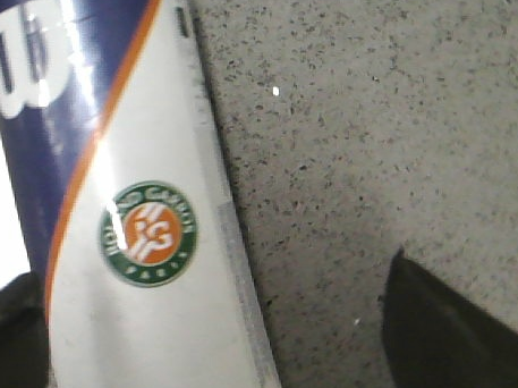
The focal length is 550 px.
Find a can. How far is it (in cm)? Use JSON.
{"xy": [159, 343], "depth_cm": 15.3}
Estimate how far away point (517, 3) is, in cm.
24.3
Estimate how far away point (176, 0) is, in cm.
16.6
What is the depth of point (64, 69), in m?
0.152
